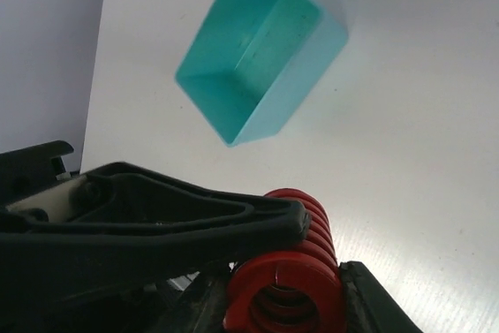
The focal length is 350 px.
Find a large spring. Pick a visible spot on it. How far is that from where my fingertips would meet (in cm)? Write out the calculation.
Where the fingertips would meet: at (276, 279), depth ≈ 9.6 cm
Large spring: at (286, 317), depth ≈ 8.5 cm
Ahead = object depth − fingertip depth = 8.5 − 9.6 = -1.1 cm
Right of the fingertips ≈ 0.2 cm
Down from the fingertips ≈ 0.6 cm
Total distance = √(ahead² + right² + down²) = √((-1.1)² + 0.2² + 0.6²) = 1.3 cm
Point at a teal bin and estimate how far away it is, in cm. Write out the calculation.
Position in the image: (267, 43)
Edge pixels: (204, 21), (305, 97)
Size in pixels = √((305 − 204)² + (97 − 21)²) = 126 px
Actual size ≈ 12.0 cm
Depth = focal length × actual size / size in pixels = 350 × 12.0 / 126 = 33.3 cm
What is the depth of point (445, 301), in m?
0.29
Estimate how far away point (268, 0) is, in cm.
34.8
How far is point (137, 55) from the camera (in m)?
0.49
